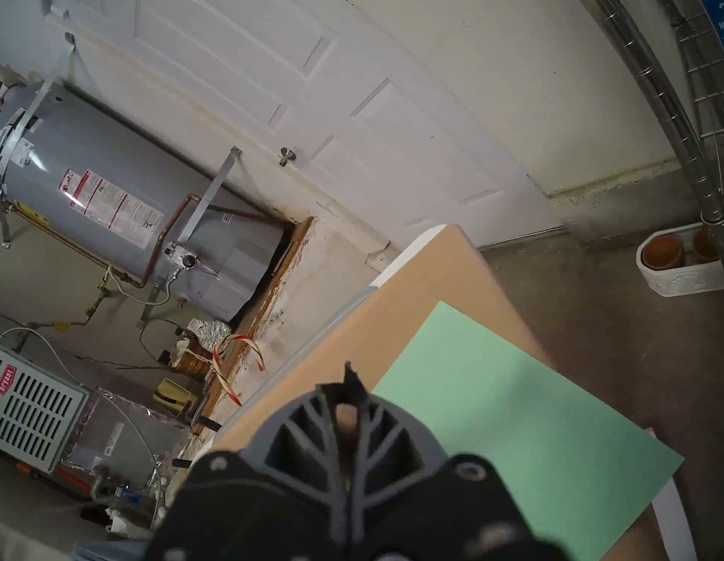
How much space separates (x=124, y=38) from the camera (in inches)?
46.39

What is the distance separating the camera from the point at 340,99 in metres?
1.124

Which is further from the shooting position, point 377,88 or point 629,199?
point 377,88

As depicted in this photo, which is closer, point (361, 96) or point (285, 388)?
point (285, 388)

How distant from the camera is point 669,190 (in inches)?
31.76

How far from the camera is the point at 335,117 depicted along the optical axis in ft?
3.961

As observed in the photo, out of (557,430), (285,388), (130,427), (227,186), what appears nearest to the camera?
(557,430)

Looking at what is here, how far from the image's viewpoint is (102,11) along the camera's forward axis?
1063 millimetres

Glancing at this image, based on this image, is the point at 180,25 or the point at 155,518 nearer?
the point at 180,25

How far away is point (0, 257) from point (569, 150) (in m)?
2.601

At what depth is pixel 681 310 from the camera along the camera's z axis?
80.4 centimetres

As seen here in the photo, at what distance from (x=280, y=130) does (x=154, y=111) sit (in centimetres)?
67.1

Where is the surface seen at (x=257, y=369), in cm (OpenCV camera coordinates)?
(-45.6, 38.9, 153.8)

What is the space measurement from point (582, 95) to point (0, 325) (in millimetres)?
2167

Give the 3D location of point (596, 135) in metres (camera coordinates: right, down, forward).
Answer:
(0.569, -0.353, 0.821)

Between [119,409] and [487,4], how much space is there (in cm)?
183.5

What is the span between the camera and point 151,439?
4.660 feet

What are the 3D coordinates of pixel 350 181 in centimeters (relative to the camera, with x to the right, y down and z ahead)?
(-4.4, -41.6, 149.0)

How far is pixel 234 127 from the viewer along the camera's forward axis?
4.799 ft

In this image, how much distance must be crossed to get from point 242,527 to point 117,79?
194.0cm

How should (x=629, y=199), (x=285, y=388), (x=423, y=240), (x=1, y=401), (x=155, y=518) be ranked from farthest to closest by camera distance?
(x=155, y=518)
(x=1, y=401)
(x=629, y=199)
(x=285, y=388)
(x=423, y=240)

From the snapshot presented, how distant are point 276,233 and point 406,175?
2.676 feet

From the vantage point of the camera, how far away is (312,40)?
0.960 meters
